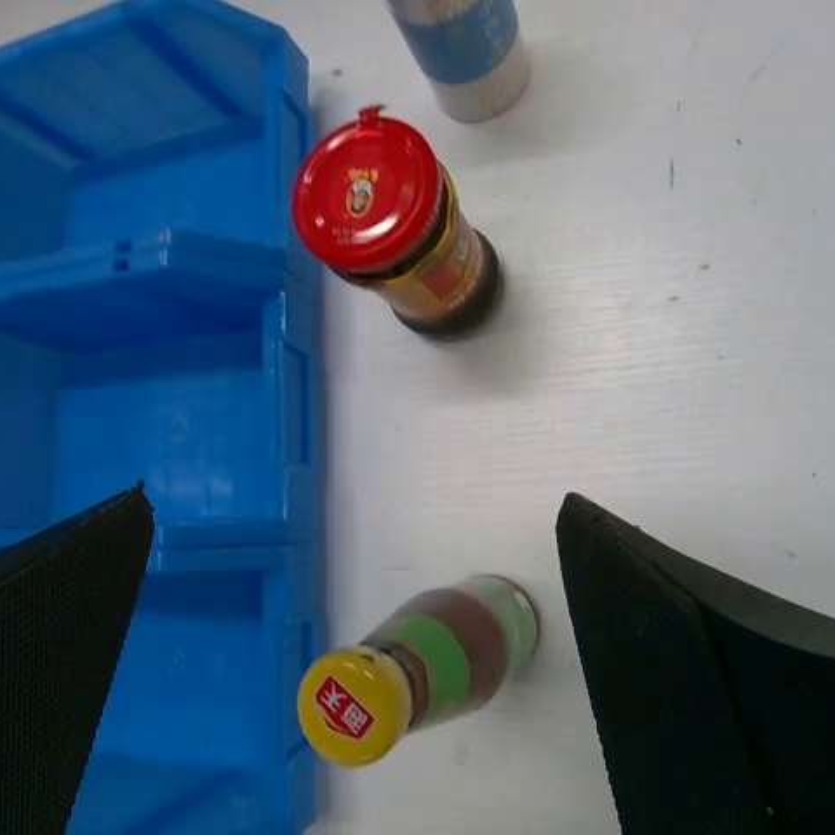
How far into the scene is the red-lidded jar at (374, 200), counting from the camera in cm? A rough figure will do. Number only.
28
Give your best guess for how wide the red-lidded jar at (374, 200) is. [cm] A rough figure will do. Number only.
6
